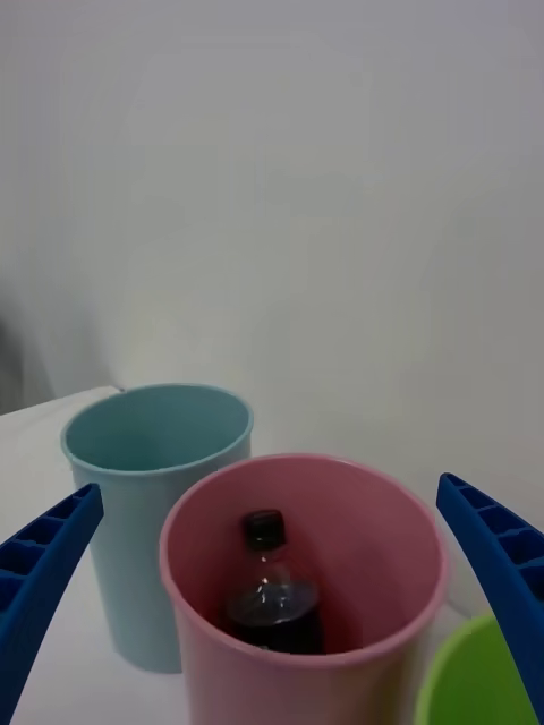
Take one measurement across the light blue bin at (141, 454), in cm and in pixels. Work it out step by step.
Physical span ≈ 21.5 cm
Opposite edges: (103, 604), (175, 384)
Span in pixels = √((175 − 103)² + (604 − 384)²) = 231 px
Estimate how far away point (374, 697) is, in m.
0.205
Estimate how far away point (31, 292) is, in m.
1.287
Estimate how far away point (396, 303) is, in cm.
43.5
